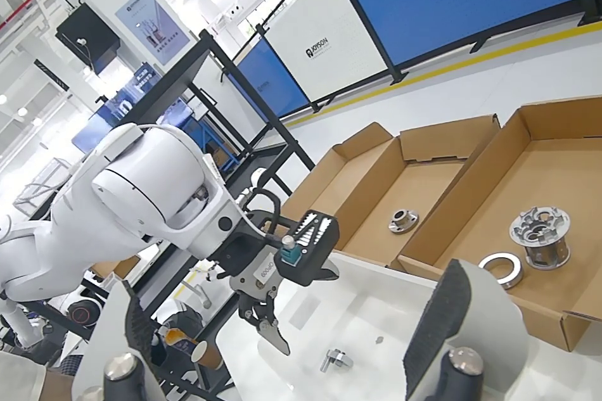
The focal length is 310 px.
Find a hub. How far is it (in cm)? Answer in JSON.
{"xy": [538, 235], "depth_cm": 33.0}
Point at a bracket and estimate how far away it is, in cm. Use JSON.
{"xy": [337, 358], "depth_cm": 44.9}
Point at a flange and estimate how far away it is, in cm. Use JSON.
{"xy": [404, 221], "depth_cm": 55.1}
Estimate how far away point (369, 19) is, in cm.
222.5
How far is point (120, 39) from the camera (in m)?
2.969
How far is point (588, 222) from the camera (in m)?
0.346
